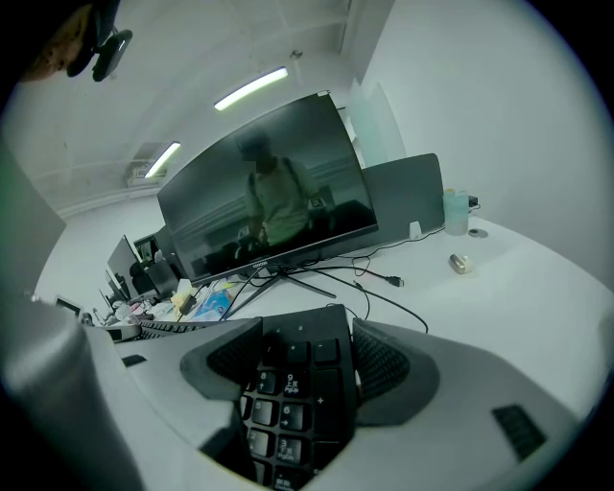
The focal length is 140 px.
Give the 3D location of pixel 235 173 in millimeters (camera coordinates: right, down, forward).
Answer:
(-170, -184, 310)

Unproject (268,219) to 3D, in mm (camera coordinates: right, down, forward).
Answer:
(-88, -69, 333)

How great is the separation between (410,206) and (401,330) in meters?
0.429

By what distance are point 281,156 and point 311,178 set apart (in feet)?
0.281

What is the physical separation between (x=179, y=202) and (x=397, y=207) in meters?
0.657

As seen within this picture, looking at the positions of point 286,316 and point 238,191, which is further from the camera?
point 238,191

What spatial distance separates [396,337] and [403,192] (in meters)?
0.431

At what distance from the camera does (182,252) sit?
39.3 centimetres

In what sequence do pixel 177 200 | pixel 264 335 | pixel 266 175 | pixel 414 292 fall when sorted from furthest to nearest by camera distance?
pixel 177 200 > pixel 266 175 > pixel 414 292 > pixel 264 335

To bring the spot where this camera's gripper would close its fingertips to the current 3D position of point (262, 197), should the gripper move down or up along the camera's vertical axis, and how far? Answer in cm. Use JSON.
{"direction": "up", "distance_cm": 17.3}

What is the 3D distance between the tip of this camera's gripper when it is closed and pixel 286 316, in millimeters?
12

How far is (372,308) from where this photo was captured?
0.252 m

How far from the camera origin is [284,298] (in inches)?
15.00

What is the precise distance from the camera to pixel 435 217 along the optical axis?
362 millimetres

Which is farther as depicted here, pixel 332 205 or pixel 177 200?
pixel 177 200

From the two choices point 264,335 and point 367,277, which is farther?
point 367,277

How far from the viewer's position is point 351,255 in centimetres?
45.1

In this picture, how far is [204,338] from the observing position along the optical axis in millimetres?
63

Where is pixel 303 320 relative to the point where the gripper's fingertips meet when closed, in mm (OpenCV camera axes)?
(6, 5, 2)

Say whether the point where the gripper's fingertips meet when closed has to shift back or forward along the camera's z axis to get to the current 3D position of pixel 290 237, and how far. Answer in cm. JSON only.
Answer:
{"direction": "forward", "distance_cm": 23.2}

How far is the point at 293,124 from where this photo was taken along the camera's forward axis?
267 mm

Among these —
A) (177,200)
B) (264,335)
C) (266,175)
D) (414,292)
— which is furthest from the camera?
(177,200)

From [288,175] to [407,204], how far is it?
35.0 cm

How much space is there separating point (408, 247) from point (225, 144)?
1.894 feet

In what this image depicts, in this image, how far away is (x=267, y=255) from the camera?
1.176 ft

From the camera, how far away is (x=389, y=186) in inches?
14.13

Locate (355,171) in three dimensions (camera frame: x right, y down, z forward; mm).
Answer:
(109, -167, 282)
